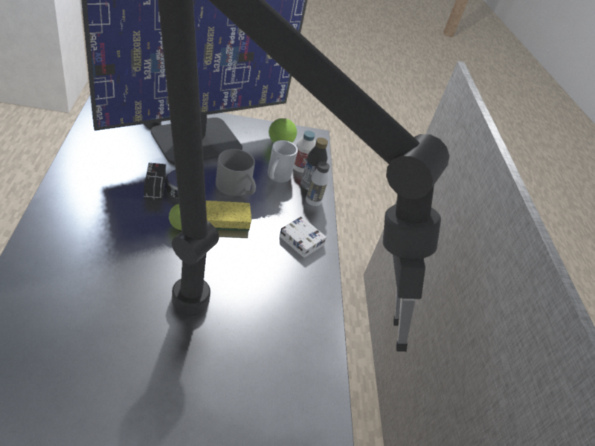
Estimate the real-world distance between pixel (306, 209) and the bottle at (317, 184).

Somewhere around 0.08 meters.

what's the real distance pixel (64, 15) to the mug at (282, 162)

Approximately 1.54 meters.

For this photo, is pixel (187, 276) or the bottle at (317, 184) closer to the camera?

The closer one is pixel (187, 276).

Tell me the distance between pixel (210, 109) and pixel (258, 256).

I get 0.46 meters.

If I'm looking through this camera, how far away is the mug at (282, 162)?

Somewhere near 1.34 meters.

